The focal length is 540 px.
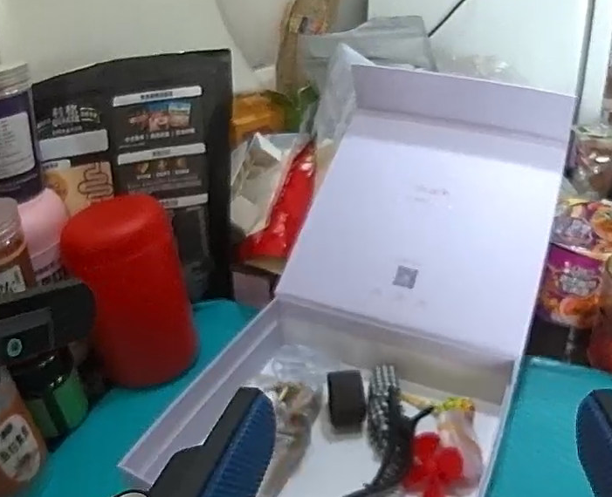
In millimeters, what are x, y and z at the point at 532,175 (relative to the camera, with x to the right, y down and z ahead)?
(205, -68, 459)

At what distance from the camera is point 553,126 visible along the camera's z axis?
1.512ft

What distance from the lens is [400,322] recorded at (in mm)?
436

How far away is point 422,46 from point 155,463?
53.9cm

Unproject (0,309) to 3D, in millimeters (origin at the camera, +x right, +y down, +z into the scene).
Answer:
(-85, 16, 130)

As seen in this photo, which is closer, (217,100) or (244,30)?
(217,100)

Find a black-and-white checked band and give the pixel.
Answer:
(383,399)

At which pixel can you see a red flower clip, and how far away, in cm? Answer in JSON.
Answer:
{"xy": [438, 465], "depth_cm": 34.3}

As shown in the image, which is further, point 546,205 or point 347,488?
point 546,205

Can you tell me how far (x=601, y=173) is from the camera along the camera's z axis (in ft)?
2.458

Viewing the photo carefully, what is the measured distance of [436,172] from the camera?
19.34 inches

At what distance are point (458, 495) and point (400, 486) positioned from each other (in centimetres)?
4.3

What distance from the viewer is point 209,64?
0.485m

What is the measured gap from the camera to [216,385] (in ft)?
1.367

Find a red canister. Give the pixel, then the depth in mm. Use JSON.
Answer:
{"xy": [133, 285], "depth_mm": 427}

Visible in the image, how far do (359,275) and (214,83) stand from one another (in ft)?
0.741

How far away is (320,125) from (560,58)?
549 millimetres

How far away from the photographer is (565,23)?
873 millimetres

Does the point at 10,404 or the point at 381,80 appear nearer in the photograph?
the point at 10,404

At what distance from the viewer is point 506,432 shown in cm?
39.5
